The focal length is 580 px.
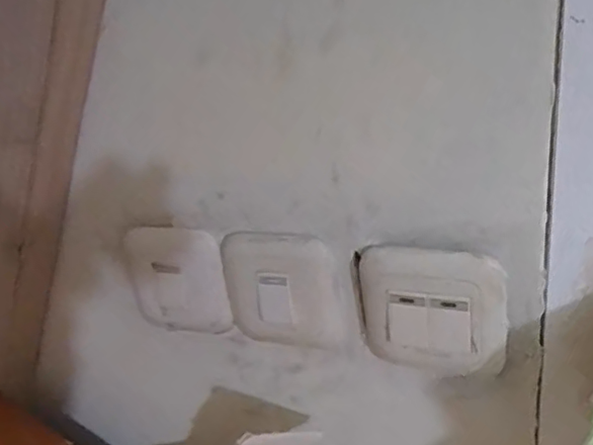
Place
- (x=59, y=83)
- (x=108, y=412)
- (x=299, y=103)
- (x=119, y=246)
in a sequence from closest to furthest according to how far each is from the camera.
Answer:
(x=299, y=103) < (x=59, y=83) < (x=119, y=246) < (x=108, y=412)

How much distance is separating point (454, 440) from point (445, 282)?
0.392 feet

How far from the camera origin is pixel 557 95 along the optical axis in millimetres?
273

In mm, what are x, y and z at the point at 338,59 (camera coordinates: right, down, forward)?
(23, -89, 313)

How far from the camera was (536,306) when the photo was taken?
311 mm

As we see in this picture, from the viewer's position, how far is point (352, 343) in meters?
0.373

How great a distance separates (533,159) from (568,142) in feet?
0.057

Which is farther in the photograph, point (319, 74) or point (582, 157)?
point (319, 74)

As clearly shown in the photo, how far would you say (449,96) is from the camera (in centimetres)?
29.6

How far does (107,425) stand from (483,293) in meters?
0.370

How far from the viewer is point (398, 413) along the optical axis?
0.367 m

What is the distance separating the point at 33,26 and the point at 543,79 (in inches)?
10.79

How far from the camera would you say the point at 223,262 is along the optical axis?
1.272 feet

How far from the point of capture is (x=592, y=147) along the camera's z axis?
27.7 cm

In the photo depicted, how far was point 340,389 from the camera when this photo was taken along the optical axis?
38.6 centimetres

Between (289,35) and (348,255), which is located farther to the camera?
(348,255)

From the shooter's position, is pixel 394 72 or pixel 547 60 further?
pixel 394 72

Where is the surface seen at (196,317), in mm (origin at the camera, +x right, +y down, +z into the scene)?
(-71, 67, 411)

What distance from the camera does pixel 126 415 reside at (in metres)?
0.515

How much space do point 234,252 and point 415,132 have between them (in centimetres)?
14.4

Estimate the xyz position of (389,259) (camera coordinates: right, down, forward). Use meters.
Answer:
(0.053, 0.021, 0.328)

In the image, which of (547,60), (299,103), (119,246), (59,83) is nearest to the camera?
(547,60)

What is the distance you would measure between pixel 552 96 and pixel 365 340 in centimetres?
17.8
